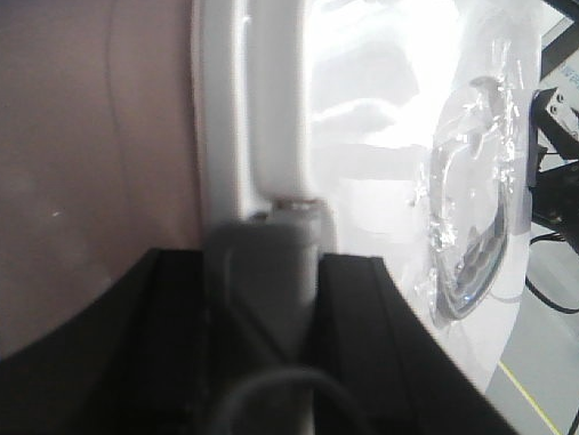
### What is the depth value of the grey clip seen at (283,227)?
103 millimetres

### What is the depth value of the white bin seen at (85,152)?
125 millimetres

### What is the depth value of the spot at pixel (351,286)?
100 millimetres

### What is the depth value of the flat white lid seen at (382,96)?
138 millimetres

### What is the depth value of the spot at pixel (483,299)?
242 millimetres

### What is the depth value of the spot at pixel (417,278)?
176 millimetres

